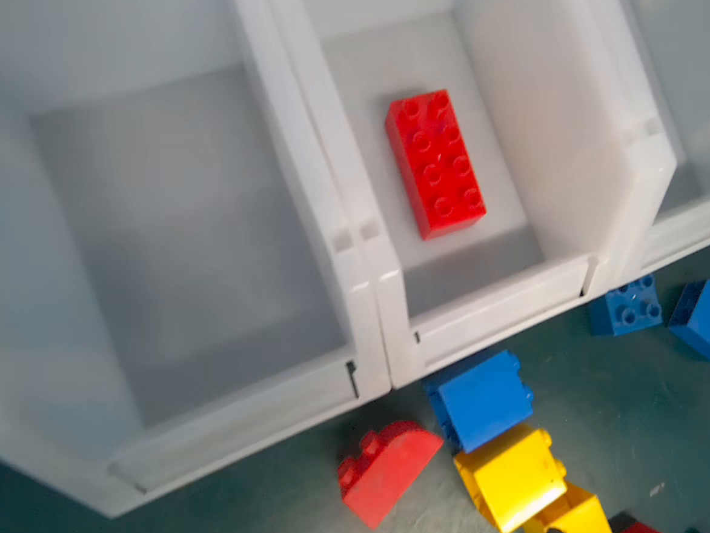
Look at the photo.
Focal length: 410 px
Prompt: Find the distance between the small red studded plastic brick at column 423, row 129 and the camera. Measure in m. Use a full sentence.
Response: From where the picture was taken, the small red studded plastic brick at column 423, row 129 is about 0.20 m away.

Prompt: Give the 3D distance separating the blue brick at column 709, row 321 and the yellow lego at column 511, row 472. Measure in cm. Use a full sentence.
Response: The segment joining the blue brick at column 709, row 321 and the yellow lego at column 511, row 472 has a length of 15 cm.

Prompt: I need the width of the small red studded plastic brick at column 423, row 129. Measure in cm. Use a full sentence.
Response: Width-wise, the small red studded plastic brick at column 423, row 129 comes in at 3 cm.

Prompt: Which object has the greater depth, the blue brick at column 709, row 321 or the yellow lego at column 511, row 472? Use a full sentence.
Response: Between the blue brick at column 709, row 321 and the yellow lego at column 511, row 472, the more distant from the lens is the blue brick.

